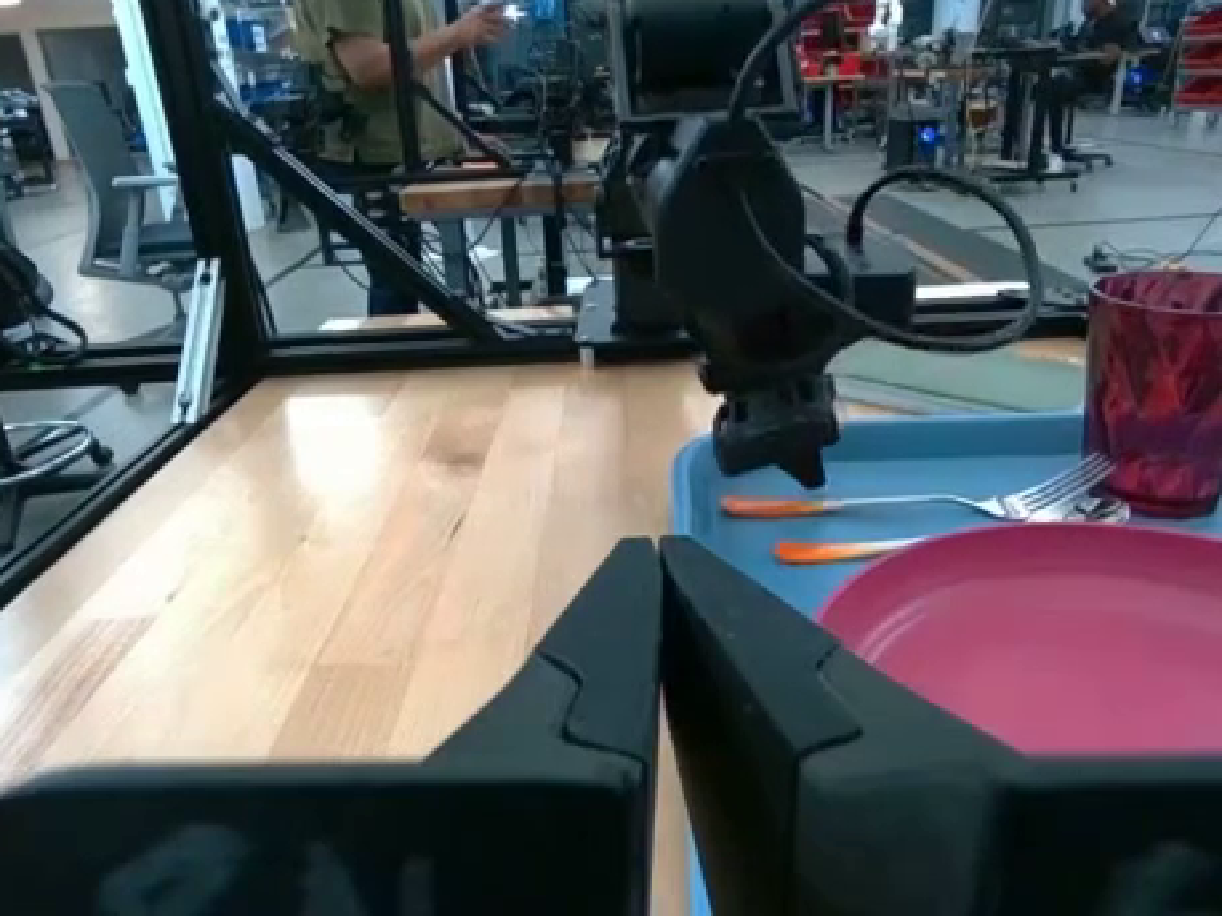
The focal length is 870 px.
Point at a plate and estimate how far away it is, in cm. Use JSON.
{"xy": [1140, 640], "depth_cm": 34.7}
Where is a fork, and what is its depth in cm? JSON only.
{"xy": [1071, 485], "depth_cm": 48.6}
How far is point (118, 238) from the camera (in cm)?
313.3
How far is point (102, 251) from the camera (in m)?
3.109
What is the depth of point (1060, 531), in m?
0.374
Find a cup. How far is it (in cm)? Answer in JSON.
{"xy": [1188, 328], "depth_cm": 41.7}
